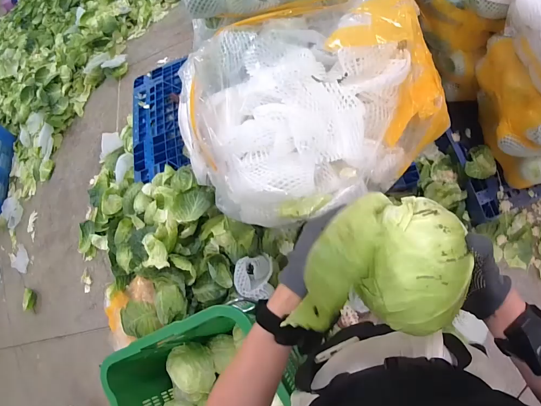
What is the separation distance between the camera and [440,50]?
1054 mm

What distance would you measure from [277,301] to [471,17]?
107.5 cm

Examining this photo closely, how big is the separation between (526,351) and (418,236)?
0.560 ft

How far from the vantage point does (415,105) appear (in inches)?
25.41

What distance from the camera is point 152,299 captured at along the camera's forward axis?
4.001ft

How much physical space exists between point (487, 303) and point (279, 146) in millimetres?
520

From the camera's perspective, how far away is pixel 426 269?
0.795 feet

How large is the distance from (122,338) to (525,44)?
1.735 metres

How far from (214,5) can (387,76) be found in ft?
1.792

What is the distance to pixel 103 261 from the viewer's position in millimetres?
1635

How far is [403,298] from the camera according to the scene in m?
0.245

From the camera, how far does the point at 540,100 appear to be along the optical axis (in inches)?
28.87

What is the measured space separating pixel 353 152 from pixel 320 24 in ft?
1.258

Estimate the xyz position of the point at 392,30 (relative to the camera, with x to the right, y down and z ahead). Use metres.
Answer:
(0.245, -0.382, 0.623)

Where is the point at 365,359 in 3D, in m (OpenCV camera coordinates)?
(0.116, 0.206, 0.391)

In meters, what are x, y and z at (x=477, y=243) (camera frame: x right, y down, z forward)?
(0.187, 0.037, 0.260)

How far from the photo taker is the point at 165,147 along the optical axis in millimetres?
1516

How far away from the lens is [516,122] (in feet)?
2.748
